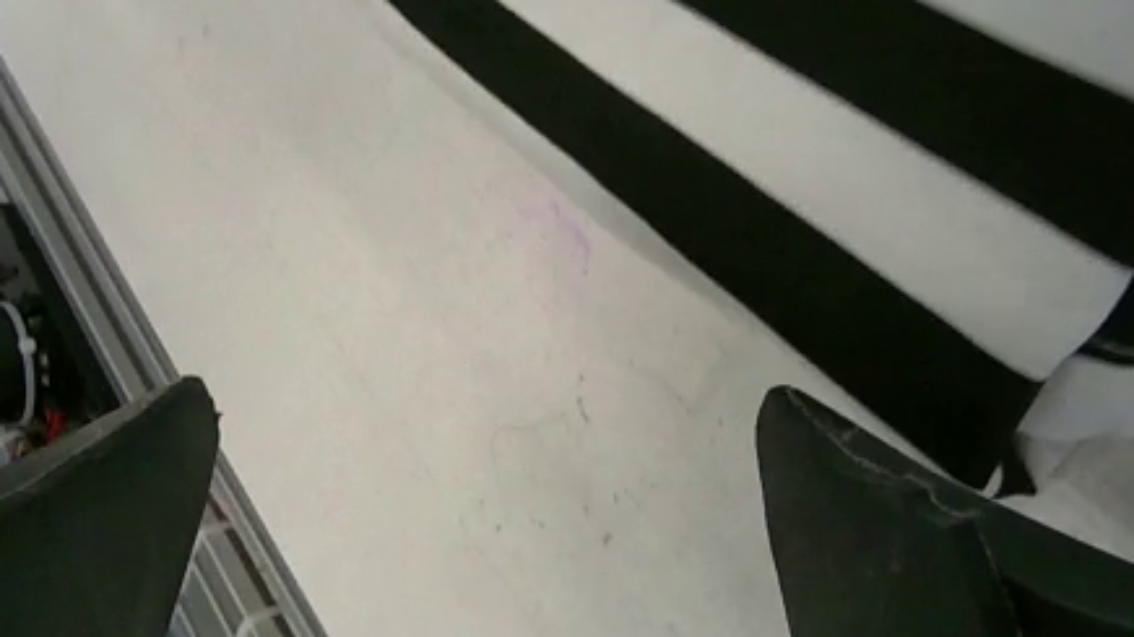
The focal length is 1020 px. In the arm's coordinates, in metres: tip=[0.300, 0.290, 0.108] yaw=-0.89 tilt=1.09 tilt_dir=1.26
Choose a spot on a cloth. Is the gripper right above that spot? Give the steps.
Cloth: at (937, 22)
Where the gripper would land: (814, 361)
Error right in the picture ≈ 0.039 m
Error up in the picture ≈ 0.060 m
Picture right, in the arm's axes = (cos(yaw), sin(yaw)) = (cos(-0.89), sin(-0.89)) = (0.629, -0.777)
Picture up, in the arm's axes = (-sin(yaw), cos(yaw)) = (0.777, 0.629)
Move = error right × picture right + error up × picture up = 0.039 × (0.629, -0.777) + 0.060 × (0.777, 0.629) = (0.071, 0.007) m
New position = tip + move = (0.300, 0.290) + (0.071, 0.007) = (0.371, 0.297) m
Length of the move = √(0.071² + 0.007²) = 0.071 m
Lined up (within 0.02 m)? 0.071 ≥ 0.02, so no
